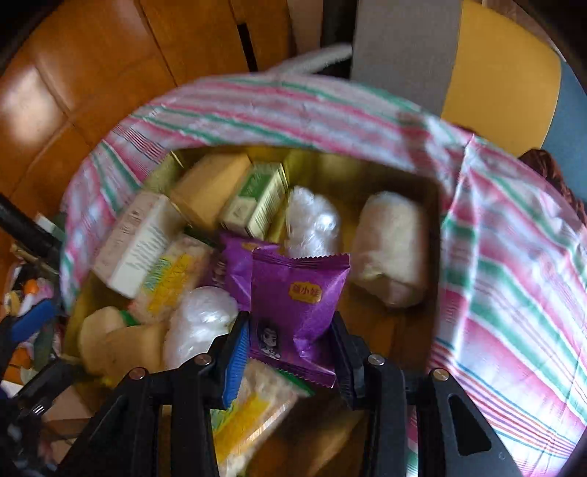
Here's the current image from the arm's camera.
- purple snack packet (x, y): (x=294, y=301)
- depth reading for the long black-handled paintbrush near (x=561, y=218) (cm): long black-handled paintbrush not found
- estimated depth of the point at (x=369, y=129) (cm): 25.3
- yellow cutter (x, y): not visible
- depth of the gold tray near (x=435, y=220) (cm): 13.2
